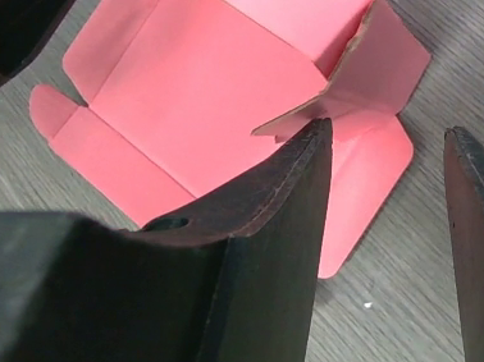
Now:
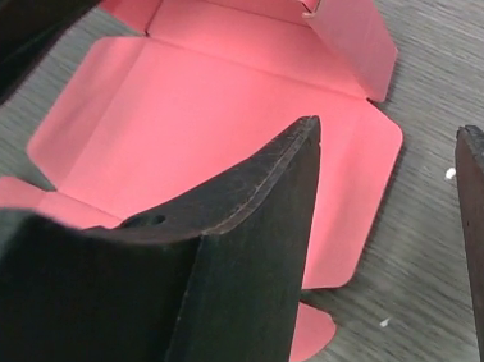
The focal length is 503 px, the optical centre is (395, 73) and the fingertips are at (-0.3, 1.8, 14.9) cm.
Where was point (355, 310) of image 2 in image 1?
[344, 285]
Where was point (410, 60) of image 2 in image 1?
[451, 46]
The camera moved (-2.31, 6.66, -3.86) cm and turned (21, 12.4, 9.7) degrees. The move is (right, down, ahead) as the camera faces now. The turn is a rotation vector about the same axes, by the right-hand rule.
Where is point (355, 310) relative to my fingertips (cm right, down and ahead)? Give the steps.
Same point in image 1: (344, 285)
Lens distortion: small
With the camera's turn undone = (344, 285) rotated by (-21, -12.4, -9.7) degrees = (266, 594)
Parallax in y = 594 - 310 = 284 px
Pixels from centre = 594 - 73 = 521 px
Depth = (focal length × move down - pixels from centre × move ahead) / parallax = (503 × 6.66 - 521 × (-3.86)) / 284 = (3349.98 - (-2011.06)) / 284 = 5361.04 / 284 = 18.9 cm
Right of the camera = (x - centre x) × depth / focal length = (355 - 395) × 18.9 / 503 = -1.5 cm
Down from the camera = (y - centre y) × depth / focal length = (310 - 73) × 18.9 / 503 = 8.9 cm
From the fingertips = (right, down, depth) - fingertips = (-1.5, 8.9, 18.9) - (-0.3, 1.8, 14.9) = (-1.2, 7.1, 4.0) cm
Would closing now pinch that exact spot? no
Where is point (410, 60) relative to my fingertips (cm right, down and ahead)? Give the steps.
Same point in image 1: (451, 46)
Lens distortion: small
With the camera's turn undone = (451, 46) rotated by (-21, -12.4, -9.7) degrees = (352, 235)
Parallax in y = 235 - 60 = 175 px
Pixels from centre = 235 - 73 = 162 px
Depth = (focal length × move down - pixels from centre × move ahead) / parallax = (503 × 6.66 - 162 × (-3.86)) / 175 = (3349.98 - (-625.32)) / 175 = 3975.3 / 175 = 22.7 cm
Right of the camera = (x - centre x) × depth / focal length = (410 - 395) × 22.7 / 503 = 0.7 cm
Down from the camera = (y - centre y) × depth / focal length = (60 - 73) × 22.7 / 503 = -0.6 cm
From the fingertips = (right, down, depth) - fingertips = (0.7, -0.6, 22.7) - (-0.3, 1.8, 14.9) = (1.0, -2.4, 7.8) cm
Would closing now pinch that exact spot? no
